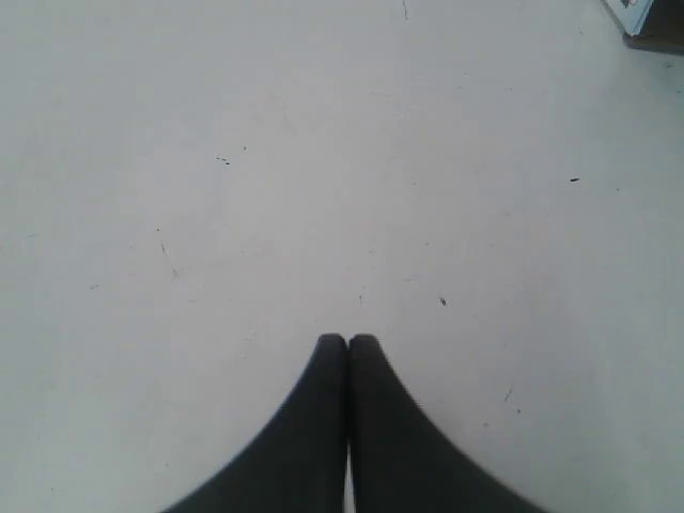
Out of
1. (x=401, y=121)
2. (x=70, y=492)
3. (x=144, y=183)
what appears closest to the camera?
(x=70, y=492)

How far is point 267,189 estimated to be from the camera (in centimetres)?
32.0

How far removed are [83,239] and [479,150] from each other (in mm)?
253

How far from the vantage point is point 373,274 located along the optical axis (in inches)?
11.14

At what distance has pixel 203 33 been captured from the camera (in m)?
0.427

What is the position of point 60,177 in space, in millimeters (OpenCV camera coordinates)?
(-163, -32, 311)

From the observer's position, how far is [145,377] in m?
0.231

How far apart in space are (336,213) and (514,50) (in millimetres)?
247

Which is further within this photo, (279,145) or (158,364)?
(279,145)

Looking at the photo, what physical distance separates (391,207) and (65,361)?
189 mm

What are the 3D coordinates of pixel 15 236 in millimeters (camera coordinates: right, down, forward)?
(-170, 2, 278)

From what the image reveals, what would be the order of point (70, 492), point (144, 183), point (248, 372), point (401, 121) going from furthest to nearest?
point (401, 121)
point (144, 183)
point (248, 372)
point (70, 492)

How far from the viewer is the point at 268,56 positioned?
414 mm

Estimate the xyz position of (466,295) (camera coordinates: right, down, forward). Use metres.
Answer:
(0.067, 0.033, 0.281)

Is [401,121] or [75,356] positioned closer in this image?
[75,356]

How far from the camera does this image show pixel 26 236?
0.916 feet

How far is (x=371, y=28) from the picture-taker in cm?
45.1

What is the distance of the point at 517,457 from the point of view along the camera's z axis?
0.749 ft

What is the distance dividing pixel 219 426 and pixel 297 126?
21.0 cm

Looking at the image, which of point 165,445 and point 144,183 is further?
point 144,183

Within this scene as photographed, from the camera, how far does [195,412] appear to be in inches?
8.79

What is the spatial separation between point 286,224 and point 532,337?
0.475 feet

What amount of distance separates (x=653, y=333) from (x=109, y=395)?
27.0 cm
